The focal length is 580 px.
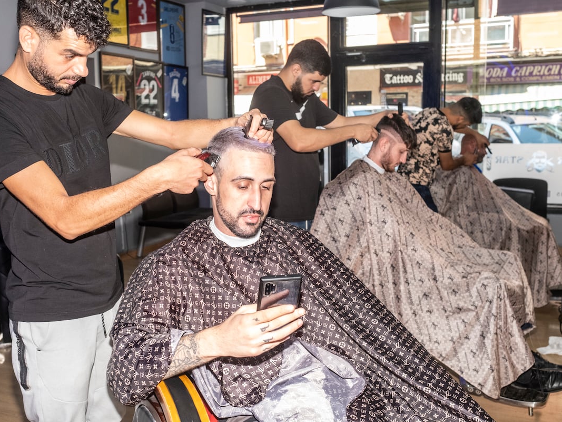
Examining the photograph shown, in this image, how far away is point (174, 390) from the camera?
1.27 meters

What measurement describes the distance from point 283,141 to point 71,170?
4.65 feet

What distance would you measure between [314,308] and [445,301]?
1.10 metres

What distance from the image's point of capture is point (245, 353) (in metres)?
1.16

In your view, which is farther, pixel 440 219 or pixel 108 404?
pixel 440 219

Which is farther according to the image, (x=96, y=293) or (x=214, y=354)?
(x=96, y=293)

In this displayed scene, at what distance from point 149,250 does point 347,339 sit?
435cm

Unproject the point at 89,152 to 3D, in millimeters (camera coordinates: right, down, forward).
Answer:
(-496, -151, 1499)

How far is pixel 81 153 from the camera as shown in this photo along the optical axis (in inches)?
58.1

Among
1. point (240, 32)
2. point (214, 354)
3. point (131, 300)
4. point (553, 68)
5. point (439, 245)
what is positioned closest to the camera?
point (214, 354)

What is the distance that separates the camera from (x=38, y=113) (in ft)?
4.59

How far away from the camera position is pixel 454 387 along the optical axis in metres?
1.53

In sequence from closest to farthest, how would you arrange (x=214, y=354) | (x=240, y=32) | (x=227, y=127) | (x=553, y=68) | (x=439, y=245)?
(x=214, y=354), (x=227, y=127), (x=439, y=245), (x=553, y=68), (x=240, y=32)

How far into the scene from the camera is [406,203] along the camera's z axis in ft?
9.53

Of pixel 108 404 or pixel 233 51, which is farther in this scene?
pixel 233 51

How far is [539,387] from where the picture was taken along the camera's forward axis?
2667mm

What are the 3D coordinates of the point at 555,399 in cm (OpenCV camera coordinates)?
(125, 85, 267)

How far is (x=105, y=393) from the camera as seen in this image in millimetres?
1635

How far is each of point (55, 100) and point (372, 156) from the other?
1.75 m

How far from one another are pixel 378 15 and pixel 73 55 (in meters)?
5.14

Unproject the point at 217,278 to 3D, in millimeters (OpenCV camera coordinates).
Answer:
(-170, 182, 1557)

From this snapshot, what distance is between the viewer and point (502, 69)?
5.62 m

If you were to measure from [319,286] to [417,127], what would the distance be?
76.2 inches
